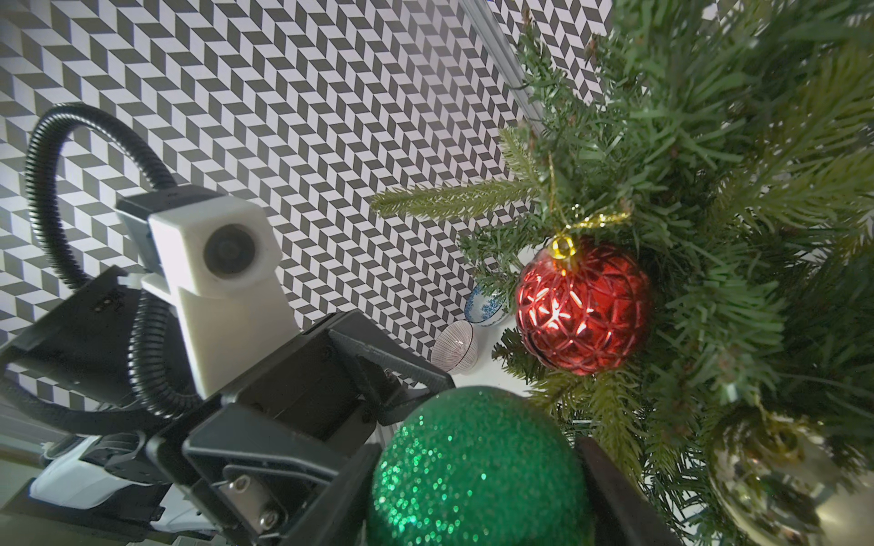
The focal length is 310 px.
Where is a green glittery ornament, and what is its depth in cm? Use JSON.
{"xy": [478, 476], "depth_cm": 6.7}
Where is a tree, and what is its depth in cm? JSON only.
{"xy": [717, 156], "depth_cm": 8.6}
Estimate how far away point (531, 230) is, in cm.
15.4
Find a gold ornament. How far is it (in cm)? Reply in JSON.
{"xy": [796, 501], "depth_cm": 11.1}
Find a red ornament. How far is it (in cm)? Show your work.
Pixel: (584, 302)
Edge pixels: (566, 370), (599, 244)
Size in pixels = √((599 − 566)² + (370 − 244)²) = 130 px
Actual size ≈ 4.9 cm
Distance from the camera = focal length × actual size ÷ size in pixels = 310 × 4.9 ÷ 130 = 11.7 cm
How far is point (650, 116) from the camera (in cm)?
8.9
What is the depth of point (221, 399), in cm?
13.9
